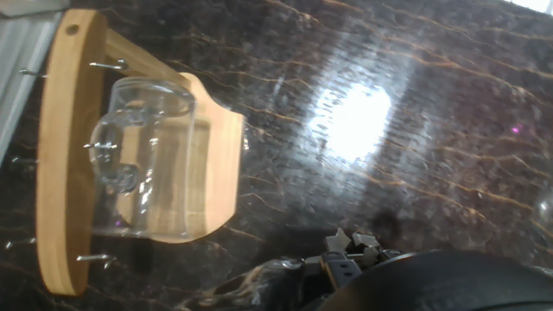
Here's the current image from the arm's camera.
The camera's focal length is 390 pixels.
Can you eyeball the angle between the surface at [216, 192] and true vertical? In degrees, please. 85
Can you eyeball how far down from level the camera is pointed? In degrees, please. 83
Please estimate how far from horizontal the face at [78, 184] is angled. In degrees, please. 80
